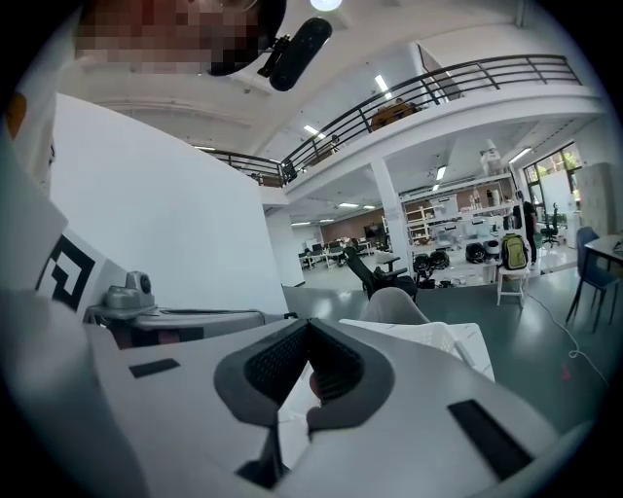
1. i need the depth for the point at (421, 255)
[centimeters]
Roughly 229.0cm.
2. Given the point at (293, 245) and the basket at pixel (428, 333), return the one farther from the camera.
The point at (293, 245).
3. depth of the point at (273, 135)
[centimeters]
Roughly 415.8cm.
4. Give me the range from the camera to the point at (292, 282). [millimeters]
Roughly 5198mm.
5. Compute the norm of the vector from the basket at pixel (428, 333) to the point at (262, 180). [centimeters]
Roughly 463.3cm.
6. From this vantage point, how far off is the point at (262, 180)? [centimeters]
Roughly 397.5cm.
